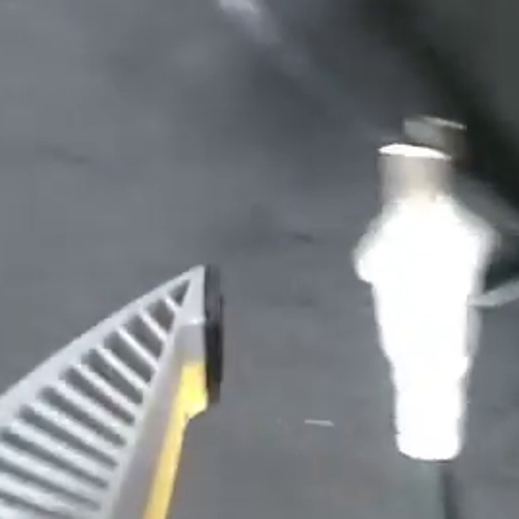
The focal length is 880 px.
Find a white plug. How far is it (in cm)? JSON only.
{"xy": [421, 257], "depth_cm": 14.0}
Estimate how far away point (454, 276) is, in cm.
14.1
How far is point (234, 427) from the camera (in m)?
0.159
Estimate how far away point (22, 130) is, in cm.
15.8
